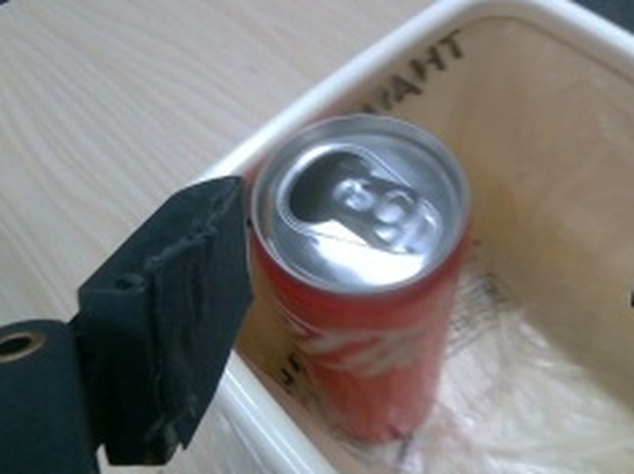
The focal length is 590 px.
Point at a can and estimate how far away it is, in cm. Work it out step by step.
Position in the image: (358, 199)
Opposite edges: (269, 277), (456, 277)
Size in pixels = 456 - 269 = 187 px
Actual size ≈ 4.6 cm
Depth = focal length * actual size / size in pixels = 590 * 4.6 / 187 = 14.5 cm
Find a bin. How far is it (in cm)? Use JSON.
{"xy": [567, 112], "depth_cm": 21.9}
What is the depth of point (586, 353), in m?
0.270
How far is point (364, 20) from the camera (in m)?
0.421
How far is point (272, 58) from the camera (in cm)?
39.8
